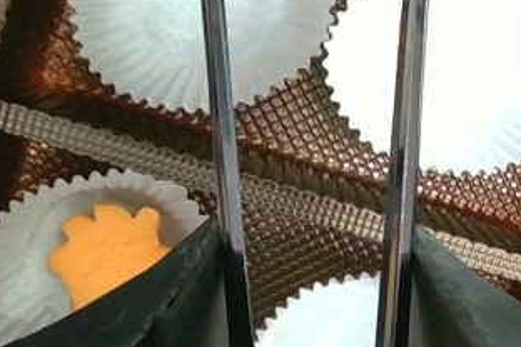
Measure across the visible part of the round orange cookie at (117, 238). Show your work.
Physical size ≈ 4.0 cm
Edges: (57, 274), (158, 214)
Apparent size = √((158 − 57)² + (274 − 214)²) = 117 px
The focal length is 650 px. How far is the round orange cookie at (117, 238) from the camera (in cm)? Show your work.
Distance = focal length × physical size ÷ apparent size = 650 × 4.0 ÷ 117 = 22.2 cm
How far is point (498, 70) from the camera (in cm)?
20.6
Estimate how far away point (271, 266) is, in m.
0.233
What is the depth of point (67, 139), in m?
0.184
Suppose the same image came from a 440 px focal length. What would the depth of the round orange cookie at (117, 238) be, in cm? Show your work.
Distance = focal length × physical size ÷ apparent size = 440 × 4.0 ÷ 117 = 15.0 cm
